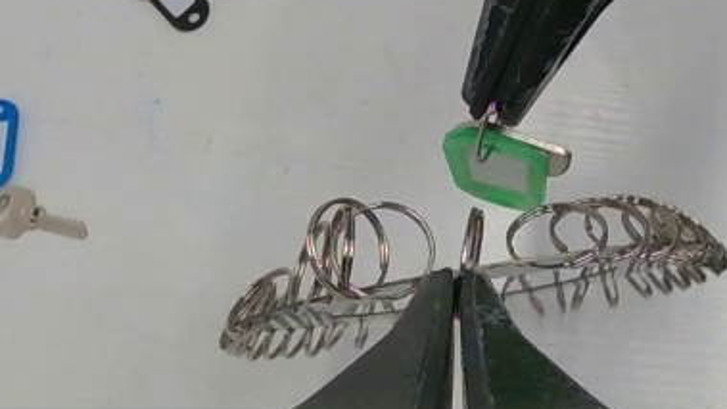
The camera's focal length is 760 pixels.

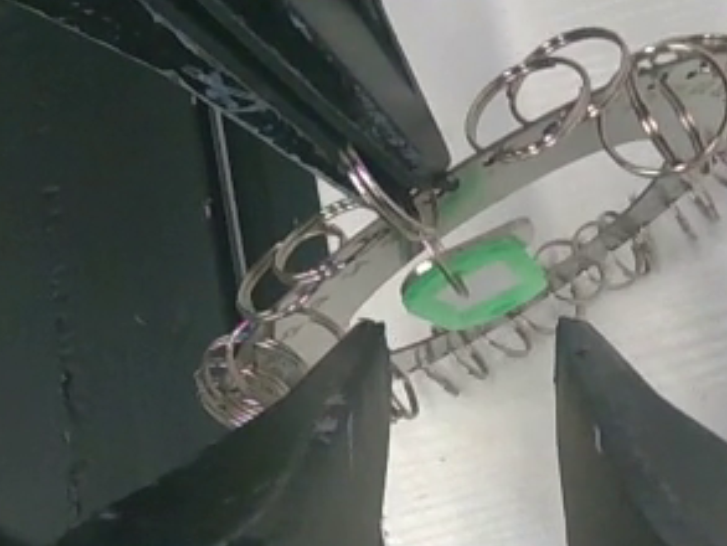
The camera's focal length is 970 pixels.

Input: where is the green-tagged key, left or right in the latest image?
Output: right
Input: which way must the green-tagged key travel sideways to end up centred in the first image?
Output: left
